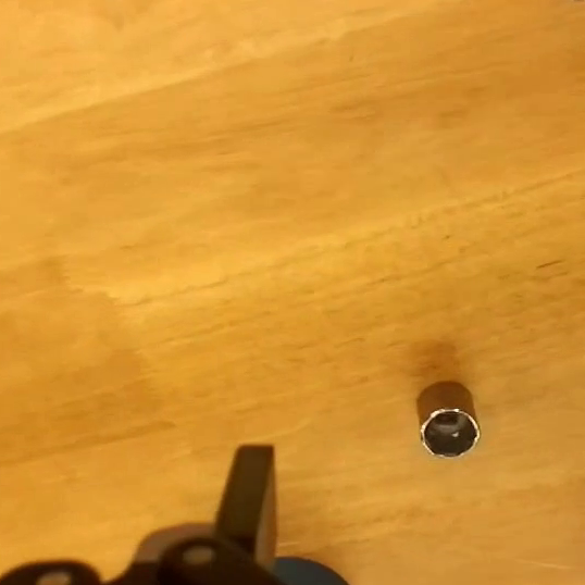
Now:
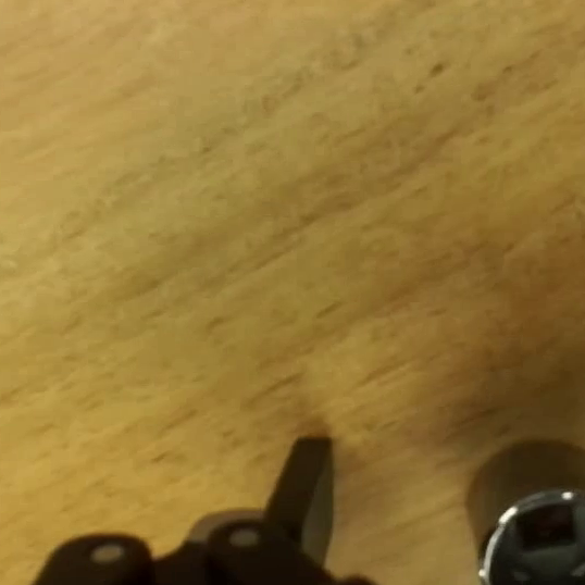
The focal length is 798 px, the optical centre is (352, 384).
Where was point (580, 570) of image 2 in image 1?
[456, 434]
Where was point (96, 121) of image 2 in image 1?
[304, 223]
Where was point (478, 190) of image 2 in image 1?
[451, 284]
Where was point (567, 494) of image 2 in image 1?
[456, 409]
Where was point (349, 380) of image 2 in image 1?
[381, 344]
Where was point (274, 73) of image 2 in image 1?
[382, 222]
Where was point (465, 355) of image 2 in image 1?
[430, 343]
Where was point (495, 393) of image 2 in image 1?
[438, 360]
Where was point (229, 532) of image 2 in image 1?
on the gripper
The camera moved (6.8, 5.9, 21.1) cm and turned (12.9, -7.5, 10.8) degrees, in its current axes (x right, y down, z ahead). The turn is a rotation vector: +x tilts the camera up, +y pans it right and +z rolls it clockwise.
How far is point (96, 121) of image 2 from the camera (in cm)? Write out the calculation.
In image 1: (304, 223)
Lens distortion: small
With the camera's turn undone = (304, 223) rotated by (-12.9, 7.5, -10.8) degrees = (396, 406)
Shift in x = 396 - 96 = 300 px
Pixels from centre = 396 - 352 = 44 px
Depth = (focal length * move right - pixels from centre * move ahead) / shift = (798 * 6.8 - 44 * 21.1) / 300 = (5426.4 - 928.4) / 300 = 4498 / 300 = 15.0 cm
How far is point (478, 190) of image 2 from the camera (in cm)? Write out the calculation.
In image 1: (451, 284)
Lens distortion: small
With the camera's turn undone = (451, 284) rotated by (-12.9, 7.5, -10.8) degrees = (554, 436)
Shift in y = 436 - 190 = 246 px
Pixels from centre = 436 - 384 = 52 px
Depth = (focal length * move down - pixels from centre * move ahead) / shift = (798 * 5.9 - 52 * 21.1) / 246 = (4708.2 - 1097.2) / 246 = 3611 / 246 = 14.7 cm
